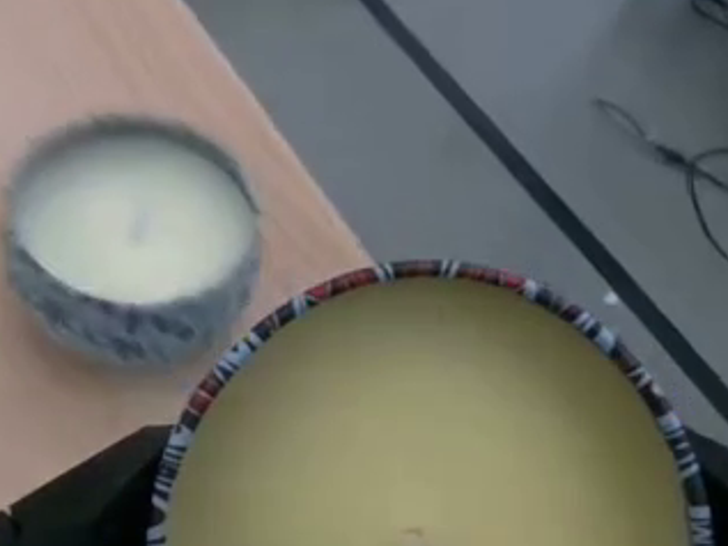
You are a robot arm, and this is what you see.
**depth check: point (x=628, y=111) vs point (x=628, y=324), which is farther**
point (x=628, y=111)

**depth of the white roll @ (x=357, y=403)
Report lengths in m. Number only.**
Not in this picture.

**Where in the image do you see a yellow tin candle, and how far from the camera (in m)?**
(x=428, y=503), 0.08 m

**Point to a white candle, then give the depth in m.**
(x=132, y=232), 0.18 m

